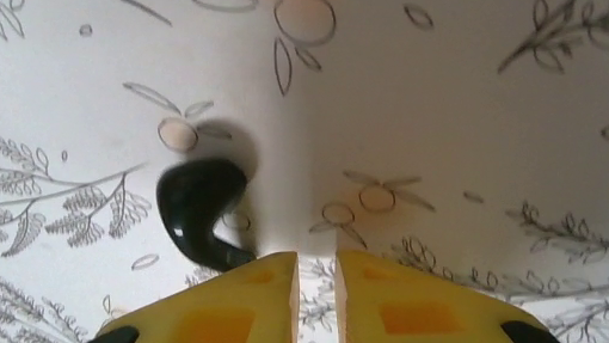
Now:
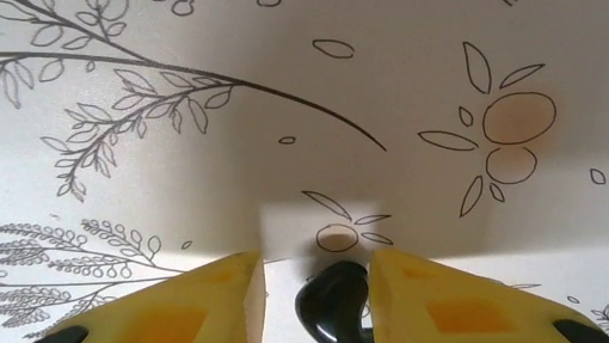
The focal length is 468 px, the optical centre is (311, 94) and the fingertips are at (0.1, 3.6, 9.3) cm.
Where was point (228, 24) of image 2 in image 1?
out of view
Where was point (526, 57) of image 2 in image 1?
out of view
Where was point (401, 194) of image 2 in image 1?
[212, 74]
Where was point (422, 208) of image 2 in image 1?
[239, 89]
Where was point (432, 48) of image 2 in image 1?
out of view
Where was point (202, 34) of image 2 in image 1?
out of view
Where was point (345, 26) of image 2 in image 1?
out of view
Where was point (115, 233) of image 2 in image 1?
[11, 149]
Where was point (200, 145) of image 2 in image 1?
[26, 49]
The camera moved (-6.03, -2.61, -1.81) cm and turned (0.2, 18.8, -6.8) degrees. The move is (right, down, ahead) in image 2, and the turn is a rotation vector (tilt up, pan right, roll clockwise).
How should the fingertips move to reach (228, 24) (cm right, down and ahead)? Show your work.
In image 1: out of view, so can't triangulate
Estimated depth ≈ 7.5 cm
Right of the camera = (x − centre x) × depth / focal length = (228 − 311) × 7.5 / 468 = -1.3 cm
Down from the camera = (y − centre y) × depth / focal length = (24 − 94) × 7.5 / 468 = -1.1 cm
From the fingertips = (right, down, depth) − fingertips = (-1.3, -1.1, 7.5) − (0.1, 3.6, 9.3) = (-1.4, -4.7, -1.8) cm
Between the fingers? no
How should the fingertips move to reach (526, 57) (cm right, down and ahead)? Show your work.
In image 1: out of view, so can't triangulate
Estimated depth ≈ 7.7 cm
Right of the camera = (x − centre x) × depth / focal length = (526 − 311) × 7.7 / 468 = 3.5 cm
Down from the camera = (y − centre y) × depth / focal length = (57 − 94) × 7.7 / 468 = -0.6 cm
From the fingertips = (right, down, depth) − fingertips = (3.5, -0.6, 7.7) − (0.1, 3.6, 9.3) = (3.4, -4.2, -1.6) cm
Between the fingers? no
